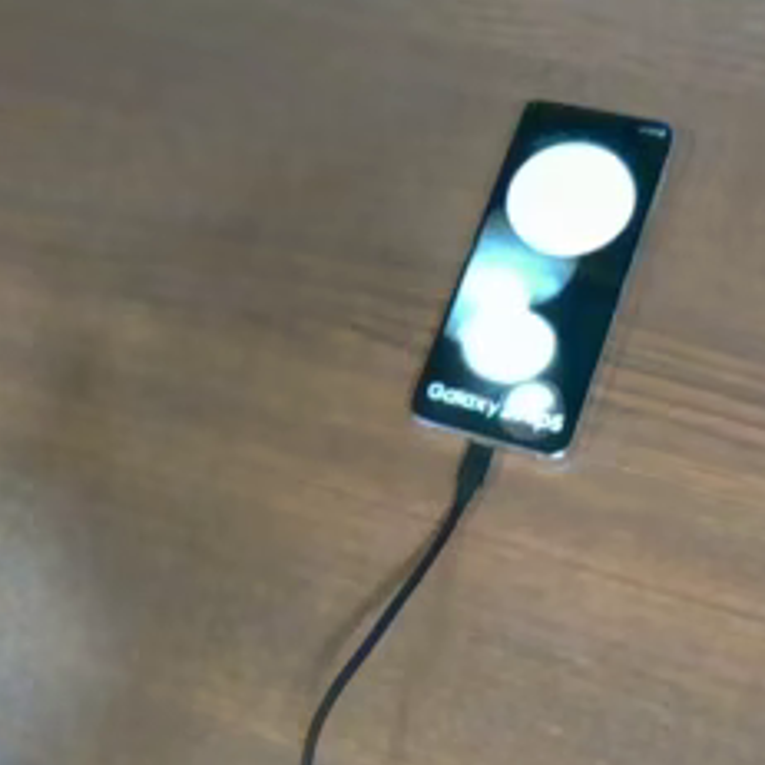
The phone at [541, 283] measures 0.07 metres across.
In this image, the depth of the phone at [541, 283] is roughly 0.47 metres.
